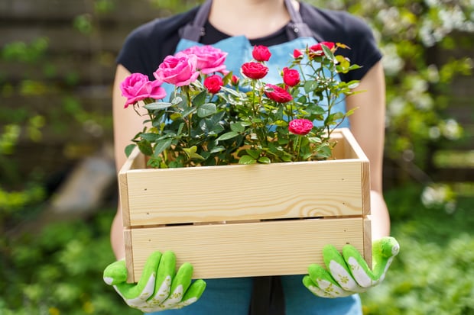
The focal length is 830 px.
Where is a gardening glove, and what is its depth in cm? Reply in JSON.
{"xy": [156, 284], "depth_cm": 113.6}
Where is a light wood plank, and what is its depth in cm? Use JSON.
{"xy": [248, 245], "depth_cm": 114.4}
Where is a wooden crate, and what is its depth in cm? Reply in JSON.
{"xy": [247, 213], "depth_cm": 113.2}
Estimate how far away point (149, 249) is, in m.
1.141
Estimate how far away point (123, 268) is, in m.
1.155
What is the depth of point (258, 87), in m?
1.185
